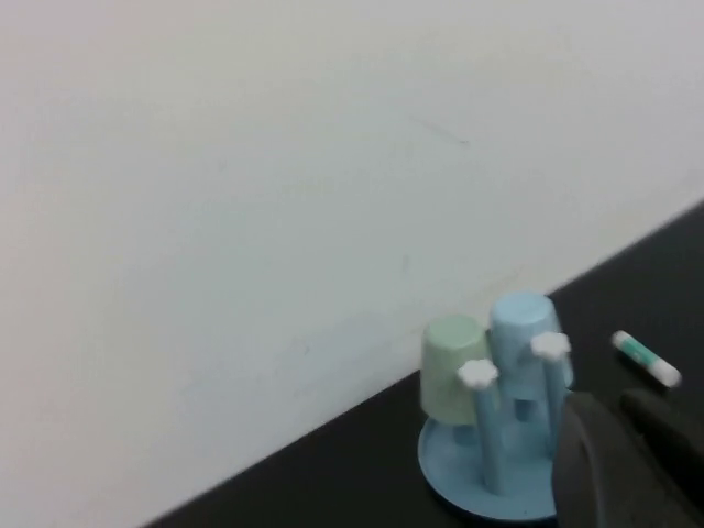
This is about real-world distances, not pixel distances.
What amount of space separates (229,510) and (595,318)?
48.3 cm

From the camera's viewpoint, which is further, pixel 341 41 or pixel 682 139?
pixel 682 139

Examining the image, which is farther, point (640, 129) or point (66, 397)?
point (640, 129)

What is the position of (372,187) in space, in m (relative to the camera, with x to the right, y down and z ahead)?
(0.018, -0.087, 0.695)

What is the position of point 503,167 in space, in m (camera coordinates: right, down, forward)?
(0.170, -0.118, 0.769)

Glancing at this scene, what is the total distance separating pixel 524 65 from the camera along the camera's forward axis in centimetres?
73.3

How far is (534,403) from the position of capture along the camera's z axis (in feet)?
2.167

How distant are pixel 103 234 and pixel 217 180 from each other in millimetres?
109

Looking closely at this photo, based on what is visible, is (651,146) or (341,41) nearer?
(341,41)

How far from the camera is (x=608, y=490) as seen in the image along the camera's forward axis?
83 mm

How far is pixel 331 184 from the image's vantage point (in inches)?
26.38

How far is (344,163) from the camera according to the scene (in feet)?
2.196

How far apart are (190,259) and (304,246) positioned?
4.56 inches

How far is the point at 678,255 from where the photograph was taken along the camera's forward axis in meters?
0.909

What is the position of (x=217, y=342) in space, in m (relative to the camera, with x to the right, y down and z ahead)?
(-0.138, 0.073, 0.674)

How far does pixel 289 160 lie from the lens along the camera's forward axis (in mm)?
639

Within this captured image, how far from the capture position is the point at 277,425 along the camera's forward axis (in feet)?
2.448

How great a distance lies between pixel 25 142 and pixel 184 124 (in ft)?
0.409

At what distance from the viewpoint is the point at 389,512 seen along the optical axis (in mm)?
653

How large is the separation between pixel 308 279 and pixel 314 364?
0.340 feet

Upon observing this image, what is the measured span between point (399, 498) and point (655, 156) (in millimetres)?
559
